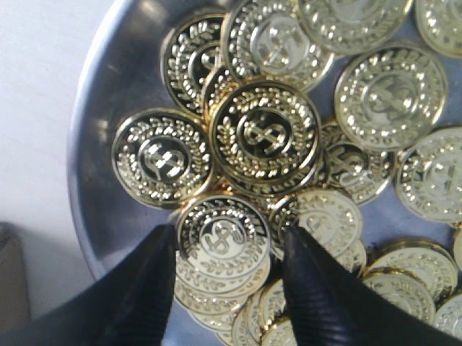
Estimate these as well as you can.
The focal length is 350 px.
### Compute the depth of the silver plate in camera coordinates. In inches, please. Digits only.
4.4

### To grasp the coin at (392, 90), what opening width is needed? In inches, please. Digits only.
1.3

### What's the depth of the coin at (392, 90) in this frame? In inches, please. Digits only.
4.4

